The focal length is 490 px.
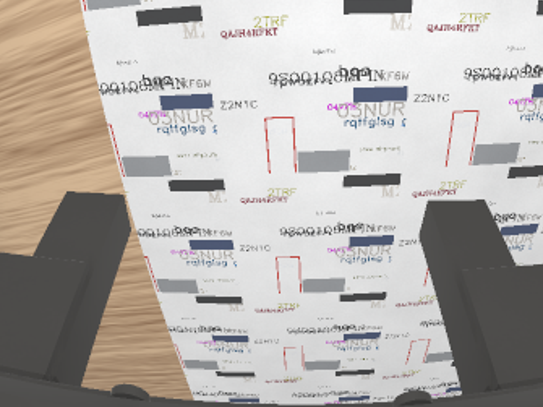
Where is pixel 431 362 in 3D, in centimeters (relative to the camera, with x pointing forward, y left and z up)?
(26.3, -9.1, -9.4)

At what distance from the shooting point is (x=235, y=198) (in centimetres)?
19.3

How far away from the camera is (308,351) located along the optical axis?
10.06 inches

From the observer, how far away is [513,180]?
183mm

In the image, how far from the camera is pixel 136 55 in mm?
157

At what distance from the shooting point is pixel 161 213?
0.20m

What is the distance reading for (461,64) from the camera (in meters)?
0.15

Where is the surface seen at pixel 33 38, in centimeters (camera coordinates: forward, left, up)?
(15.3, 8.6, 5.7)

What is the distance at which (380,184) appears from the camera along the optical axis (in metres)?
0.19

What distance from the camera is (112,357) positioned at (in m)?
0.27

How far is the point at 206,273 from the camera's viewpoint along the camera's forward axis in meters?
0.22
